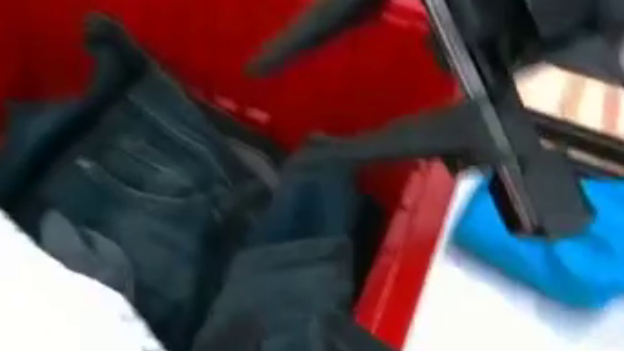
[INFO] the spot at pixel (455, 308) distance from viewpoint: 54.4cm
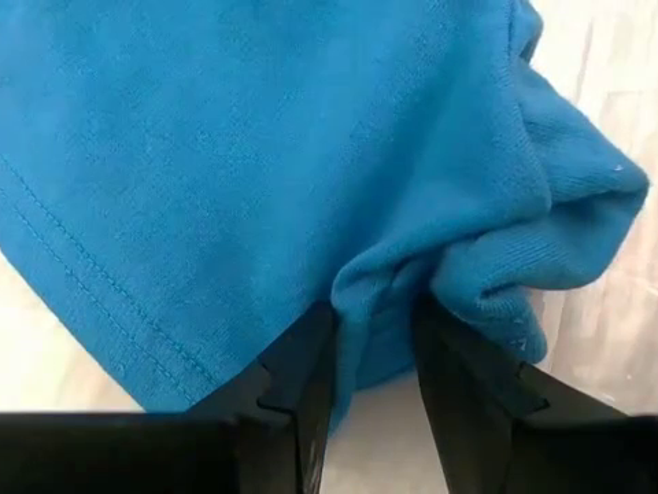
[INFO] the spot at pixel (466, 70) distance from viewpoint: 9.5cm
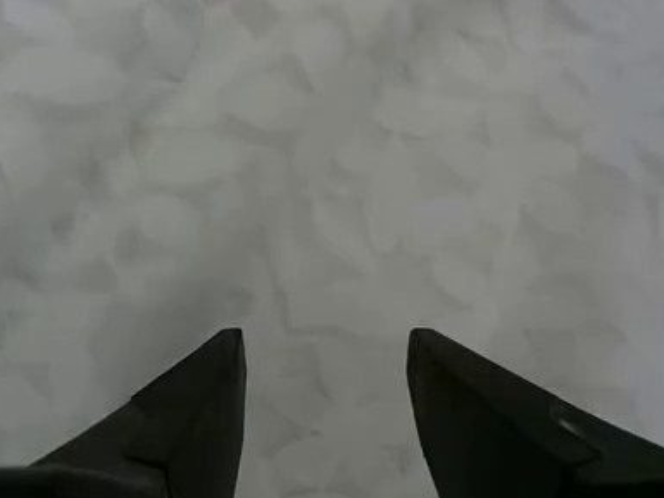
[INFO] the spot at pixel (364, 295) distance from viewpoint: 14.2cm
